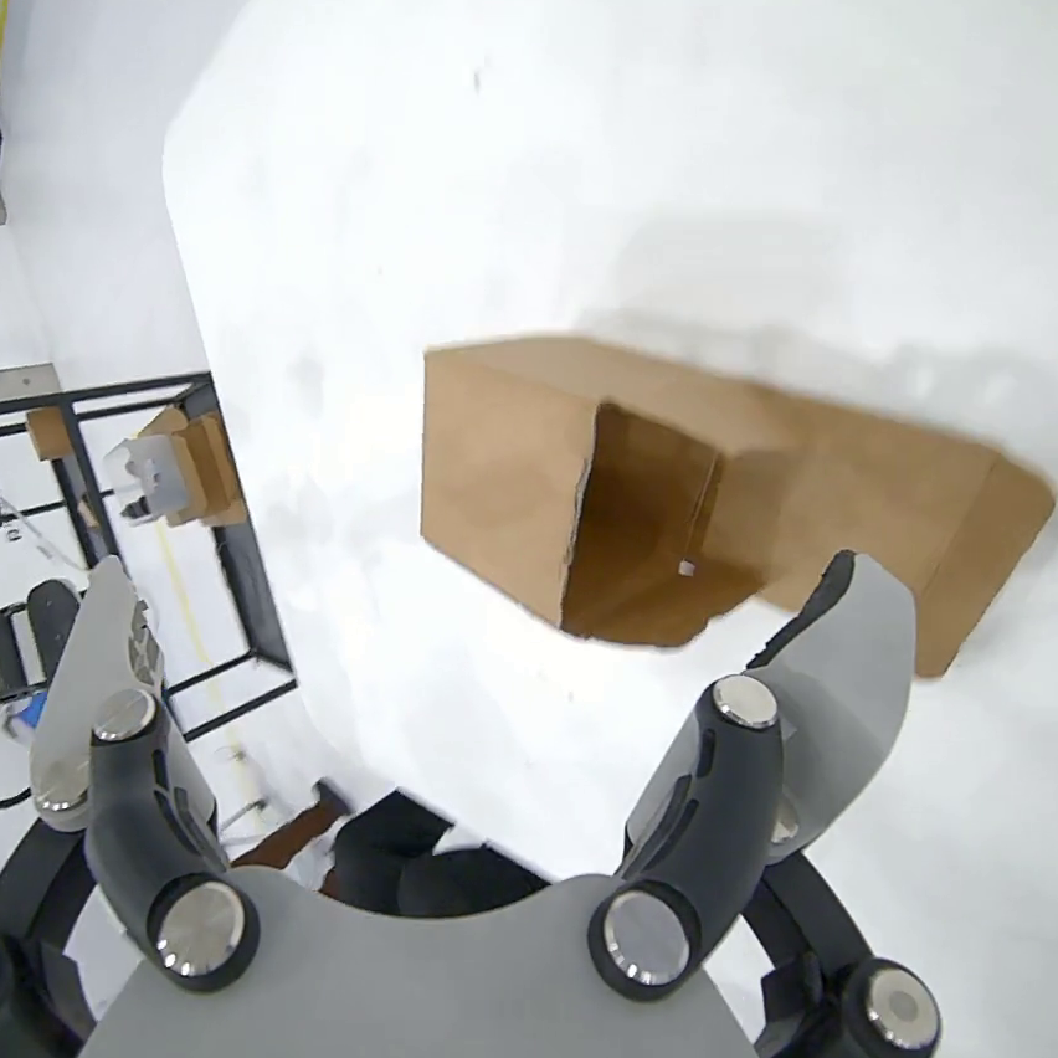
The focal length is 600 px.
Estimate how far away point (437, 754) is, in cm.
48.5
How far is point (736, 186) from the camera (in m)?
0.198
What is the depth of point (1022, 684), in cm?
17.5
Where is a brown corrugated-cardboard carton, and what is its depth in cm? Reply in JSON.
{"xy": [630, 494], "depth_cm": 25.6}
